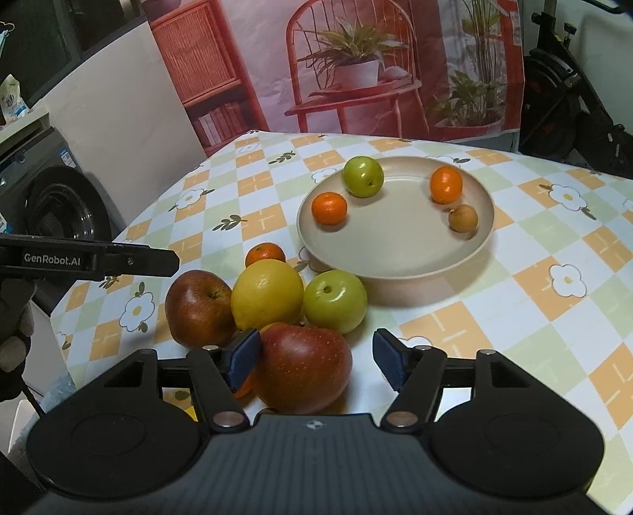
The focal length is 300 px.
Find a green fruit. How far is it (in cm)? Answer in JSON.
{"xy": [335, 297], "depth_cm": 19.9}
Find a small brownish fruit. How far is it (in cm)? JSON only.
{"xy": [198, 315], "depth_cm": 20.8}
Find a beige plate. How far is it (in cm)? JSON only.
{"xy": [394, 233], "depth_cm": 28.0}
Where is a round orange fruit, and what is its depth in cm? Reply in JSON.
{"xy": [445, 185], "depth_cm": 27.4}
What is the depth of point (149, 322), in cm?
28.2
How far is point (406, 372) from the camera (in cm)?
9.4
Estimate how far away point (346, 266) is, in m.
0.265
